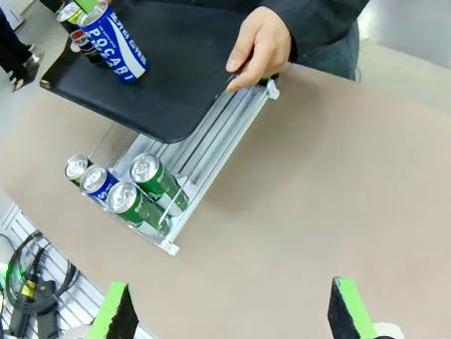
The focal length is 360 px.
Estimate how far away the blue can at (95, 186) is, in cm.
57.4
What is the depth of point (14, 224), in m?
0.929
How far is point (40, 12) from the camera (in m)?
3.314
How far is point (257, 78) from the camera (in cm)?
45.0
